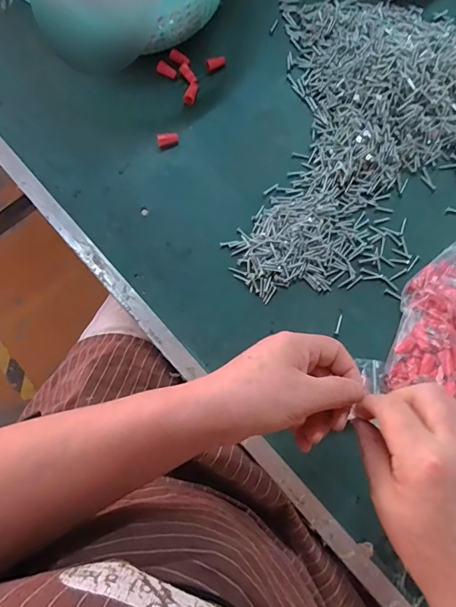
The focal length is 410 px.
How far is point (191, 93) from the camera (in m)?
0.46
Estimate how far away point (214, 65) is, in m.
0.47
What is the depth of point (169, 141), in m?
0.45
